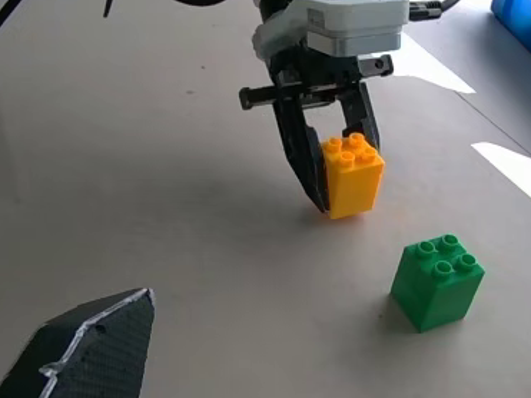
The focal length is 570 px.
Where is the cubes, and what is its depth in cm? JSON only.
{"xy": [435, 282], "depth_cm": 27.5}
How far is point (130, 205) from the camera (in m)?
0.339
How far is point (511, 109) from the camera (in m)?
0.477
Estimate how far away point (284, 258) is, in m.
0.325
